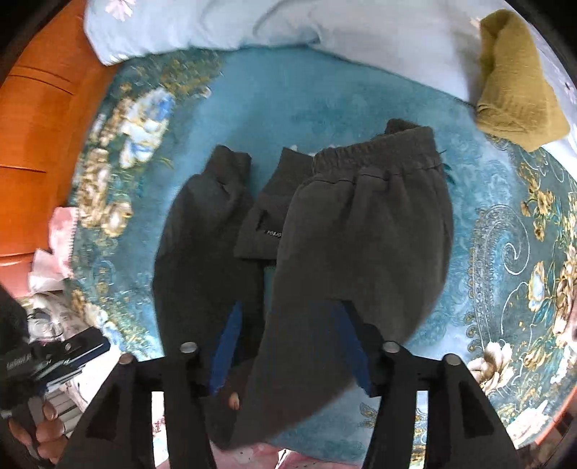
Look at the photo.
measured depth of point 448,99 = 22.8 cm.
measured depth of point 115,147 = 43.1 cm.
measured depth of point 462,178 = 23.7 cm.
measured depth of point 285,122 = 33.0 cm.
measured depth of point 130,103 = 42.9 cm.
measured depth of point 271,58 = 33.2 cm.
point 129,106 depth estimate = 43.0 cm.
